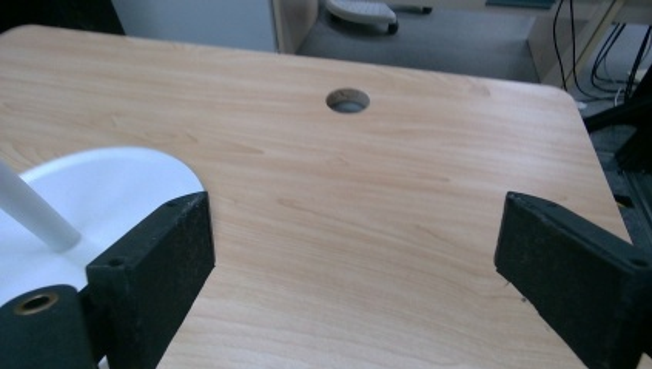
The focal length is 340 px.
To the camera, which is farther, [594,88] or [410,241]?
[594,88]

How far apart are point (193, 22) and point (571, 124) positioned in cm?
156.4

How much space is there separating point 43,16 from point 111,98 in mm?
1300

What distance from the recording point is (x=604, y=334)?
0.214ft

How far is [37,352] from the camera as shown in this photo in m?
0.048

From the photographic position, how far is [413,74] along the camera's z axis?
1.351ft

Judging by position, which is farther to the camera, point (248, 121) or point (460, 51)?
point (460, 51)

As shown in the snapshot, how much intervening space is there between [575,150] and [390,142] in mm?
177

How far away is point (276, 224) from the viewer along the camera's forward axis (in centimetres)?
27.0

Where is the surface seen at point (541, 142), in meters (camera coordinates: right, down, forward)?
(0.212, -0.041, 0.327)

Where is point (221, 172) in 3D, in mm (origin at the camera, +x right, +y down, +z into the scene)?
(-97, -11, 309)

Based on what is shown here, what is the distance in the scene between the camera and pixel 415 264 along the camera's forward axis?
24.4cm

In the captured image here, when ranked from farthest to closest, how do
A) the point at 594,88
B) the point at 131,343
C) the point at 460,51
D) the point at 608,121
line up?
1. the point at 460,51
2. the point at 594,88
3. the point at 608,121
4. the point at 131,343

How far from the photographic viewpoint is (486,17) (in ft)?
6.371

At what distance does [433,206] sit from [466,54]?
1654 millimetres

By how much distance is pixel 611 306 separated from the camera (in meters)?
0.064

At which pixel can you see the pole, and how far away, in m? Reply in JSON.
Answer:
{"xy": [34, 209], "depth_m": 0.217}

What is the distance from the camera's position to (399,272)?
240 millimetres
